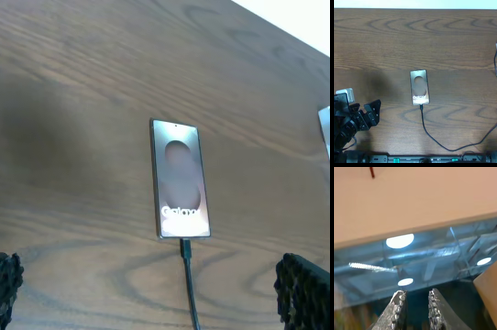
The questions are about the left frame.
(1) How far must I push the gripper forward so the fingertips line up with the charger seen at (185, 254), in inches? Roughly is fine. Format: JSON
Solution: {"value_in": 8}
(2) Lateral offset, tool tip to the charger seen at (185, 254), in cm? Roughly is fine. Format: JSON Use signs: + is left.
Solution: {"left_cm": -5}
